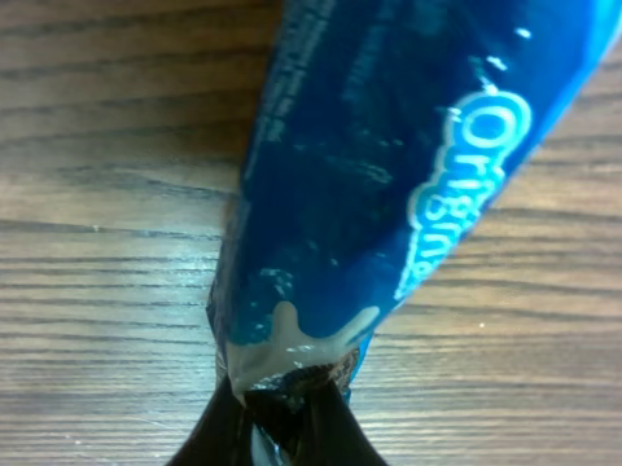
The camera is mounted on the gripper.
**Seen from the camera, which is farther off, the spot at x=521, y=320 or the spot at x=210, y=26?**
The spot at x=521, y=320 is farther.

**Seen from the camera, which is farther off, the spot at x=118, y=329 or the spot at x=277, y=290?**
The spot at x=118, y=329 is farther.

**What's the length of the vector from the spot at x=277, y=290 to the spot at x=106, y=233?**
Roughly 5 centimetres.

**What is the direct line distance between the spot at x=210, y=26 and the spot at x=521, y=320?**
roughly 12 centimetres

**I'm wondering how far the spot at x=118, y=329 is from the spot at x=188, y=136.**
They're about 6 centimetres apart.

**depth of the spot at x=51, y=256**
About 10 centimetres from the camera.

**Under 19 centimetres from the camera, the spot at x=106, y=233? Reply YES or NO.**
YES

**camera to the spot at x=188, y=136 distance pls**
I'd estimate 9 centimetres.

